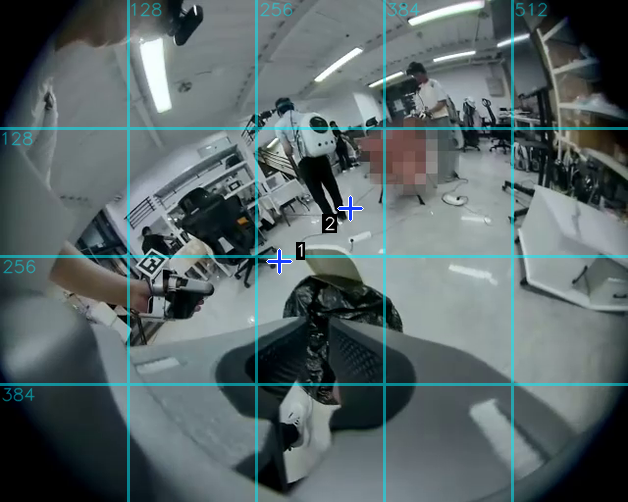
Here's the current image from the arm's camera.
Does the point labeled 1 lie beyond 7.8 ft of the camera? No
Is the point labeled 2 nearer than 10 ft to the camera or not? Yes
